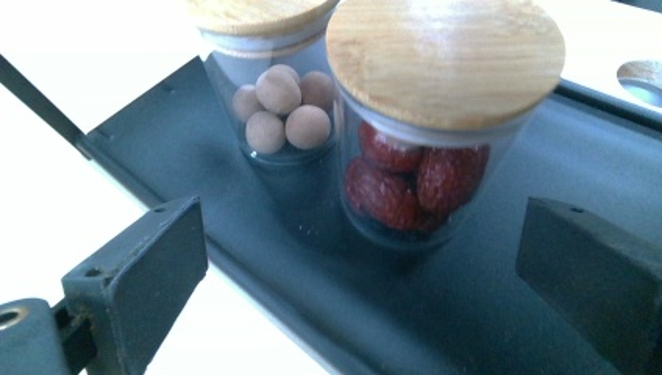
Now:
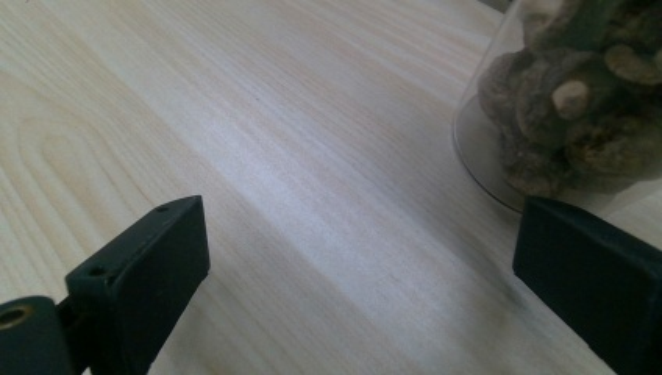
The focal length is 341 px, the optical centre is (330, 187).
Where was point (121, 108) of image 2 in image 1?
out of view
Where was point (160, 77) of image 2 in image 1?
out of view
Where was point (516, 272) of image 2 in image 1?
on the gripper
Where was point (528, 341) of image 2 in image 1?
out of view
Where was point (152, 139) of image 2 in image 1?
out of view
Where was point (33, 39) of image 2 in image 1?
out of view
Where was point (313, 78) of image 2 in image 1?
out of view
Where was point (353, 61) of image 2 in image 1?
out of view
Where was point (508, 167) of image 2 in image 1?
moved
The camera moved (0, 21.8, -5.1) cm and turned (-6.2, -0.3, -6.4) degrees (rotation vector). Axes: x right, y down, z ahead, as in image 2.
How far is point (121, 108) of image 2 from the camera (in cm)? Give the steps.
Match in image 1: out of view, so can't triangulate
Estimated depth ~ 13.2 cm
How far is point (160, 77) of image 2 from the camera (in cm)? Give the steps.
Match in image 1: out of view, so can't triangulate
Estimated depth ~ 13.9 cm
